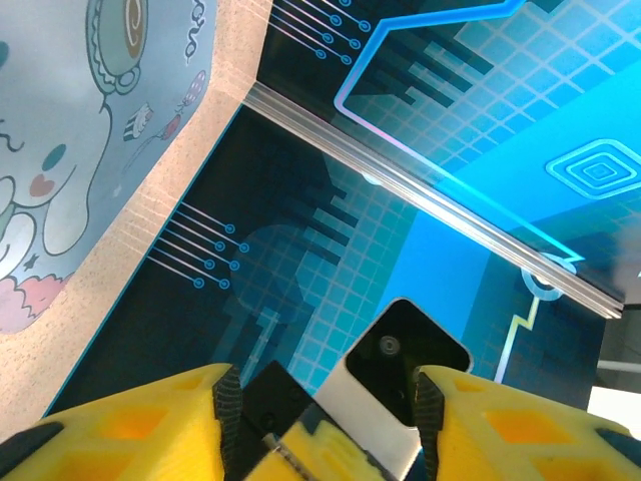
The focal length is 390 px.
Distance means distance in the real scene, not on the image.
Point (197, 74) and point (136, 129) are 4.2 cm apart.
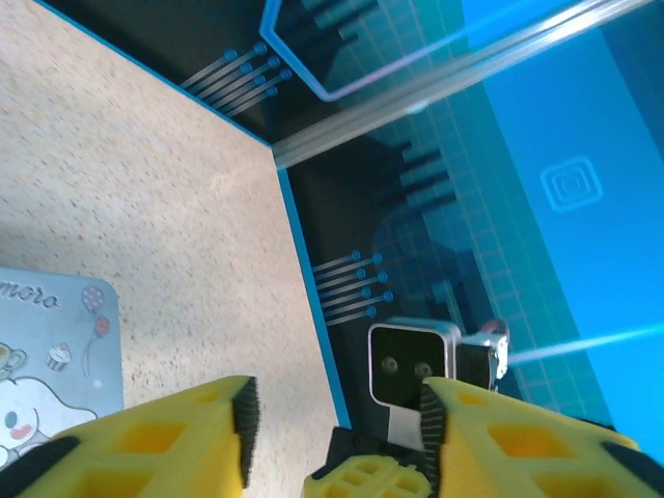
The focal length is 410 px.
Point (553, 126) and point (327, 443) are 63.8 cm apart.
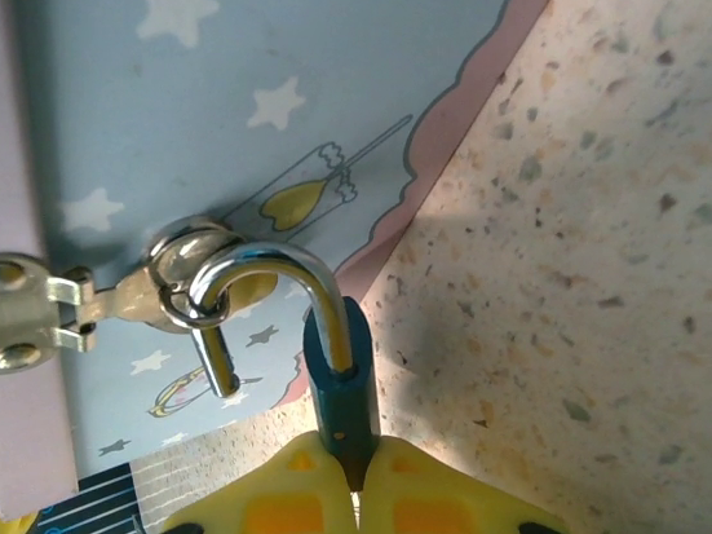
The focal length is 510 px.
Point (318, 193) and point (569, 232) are 3.7 cm apart.
